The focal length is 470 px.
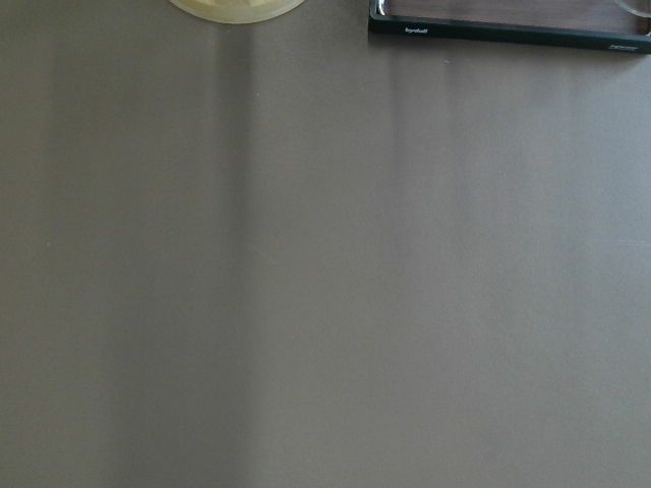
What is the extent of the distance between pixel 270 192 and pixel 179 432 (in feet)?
0.554

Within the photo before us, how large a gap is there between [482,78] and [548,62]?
47 millimetres

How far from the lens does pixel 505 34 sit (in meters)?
0.314

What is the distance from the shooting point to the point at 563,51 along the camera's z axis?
12.70 inches

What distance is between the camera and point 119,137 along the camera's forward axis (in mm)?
321

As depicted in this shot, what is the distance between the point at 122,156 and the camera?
32.0 centimetres

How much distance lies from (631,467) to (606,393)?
0.165ft

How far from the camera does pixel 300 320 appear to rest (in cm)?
31.3

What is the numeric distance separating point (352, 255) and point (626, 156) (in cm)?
20.1

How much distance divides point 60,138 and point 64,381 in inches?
6.43

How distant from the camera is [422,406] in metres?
0.310

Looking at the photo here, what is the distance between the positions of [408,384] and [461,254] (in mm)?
94

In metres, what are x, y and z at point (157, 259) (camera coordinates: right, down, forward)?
(-0.114, 0.012, 0.315)

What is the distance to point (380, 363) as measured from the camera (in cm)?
31.2

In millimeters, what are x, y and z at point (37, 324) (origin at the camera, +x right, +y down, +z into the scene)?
(-192, 55, 311)

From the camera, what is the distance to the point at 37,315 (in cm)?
31.2

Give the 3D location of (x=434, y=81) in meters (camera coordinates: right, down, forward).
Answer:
(0.074, -0.110, 0.323)

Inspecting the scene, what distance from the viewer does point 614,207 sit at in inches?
12.70
